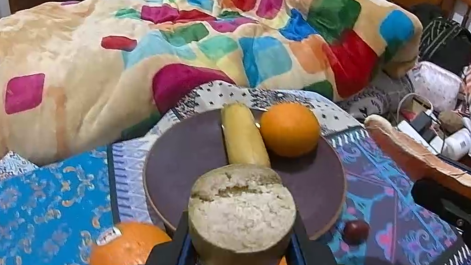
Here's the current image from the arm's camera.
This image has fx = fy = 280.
quick one: in the image, would the small red fruit at (355, 231) go down or up to get to the orange at (289, 130)?
Answer: Up.
which way does the orange at (289, 130) need to move to get to the dark round plate at (186, 164)? left or right?
Answer: Left.
Look at the dark round plate at (186, 164): is the small red fruit at (355, 231) to its left or its right in the photo?
Answer: Right.
In the image, should the small red fruit at (355, 231) move up or down to reach the dark round plate at (186, 164)?
Answer: Up.
If the fingers spread to 4 centimetres, is the orange at (289, 130) narrow enough for them? (Y/N)
Answer: N.
